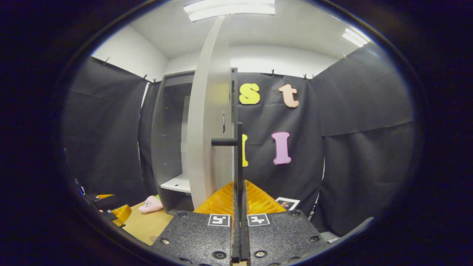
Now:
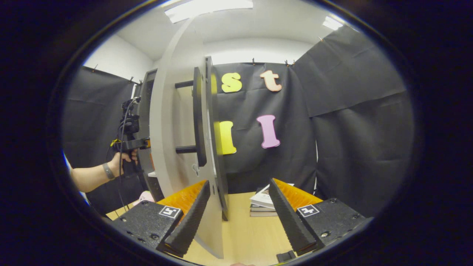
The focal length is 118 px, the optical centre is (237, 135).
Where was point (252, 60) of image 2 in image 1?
[272, 71]
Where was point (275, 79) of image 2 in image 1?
[293, 94]
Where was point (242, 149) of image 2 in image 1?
[254, 163]
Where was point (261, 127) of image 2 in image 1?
[275, 143]
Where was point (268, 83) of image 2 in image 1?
[286, 98]
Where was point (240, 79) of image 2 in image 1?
[258, 92]
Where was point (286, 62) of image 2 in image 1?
[305, 76]
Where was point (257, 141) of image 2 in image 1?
[269, 156]
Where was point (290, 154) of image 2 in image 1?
[298, 170]
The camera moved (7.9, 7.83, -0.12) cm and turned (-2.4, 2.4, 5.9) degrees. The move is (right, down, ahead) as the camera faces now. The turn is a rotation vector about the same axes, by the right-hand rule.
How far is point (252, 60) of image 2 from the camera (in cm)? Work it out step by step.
Same point in image 1: (272, 71)
Lens distortion: too large to triangulate
Depth ≈ 107.3 cm
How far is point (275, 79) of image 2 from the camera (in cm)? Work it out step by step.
Same point in image 1: (293, 94)
Lens distortion: too large to triangulate
Depth ≈ 101.0 cm
